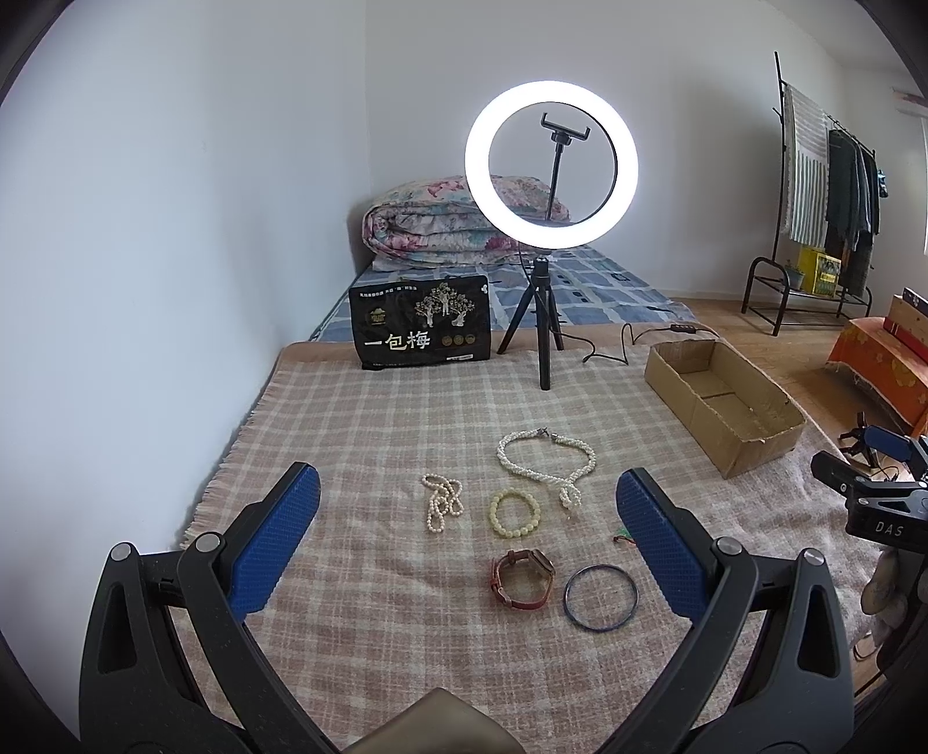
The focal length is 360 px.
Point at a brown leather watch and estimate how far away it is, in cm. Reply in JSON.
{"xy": [521, 577], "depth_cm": 28.5}
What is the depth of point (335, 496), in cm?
36.6
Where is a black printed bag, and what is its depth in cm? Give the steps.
Location: (421, 328)
Edges: (352, 328), (489, 317)
Apparent span = √((489 − 352)² + (328 − 317)²) = 137 px
Real span ≈ 23.4 cm
Depth = focal length × real span ÷ apparent span = 360 × 23.4 ÷ 137 = 61.5 cm
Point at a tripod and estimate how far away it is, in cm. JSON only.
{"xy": [542, 281], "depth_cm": 54.3}
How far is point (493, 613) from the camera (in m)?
0.256
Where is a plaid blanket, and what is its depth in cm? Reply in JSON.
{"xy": [406, 418], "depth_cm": 49.5}
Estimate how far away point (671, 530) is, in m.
0.070
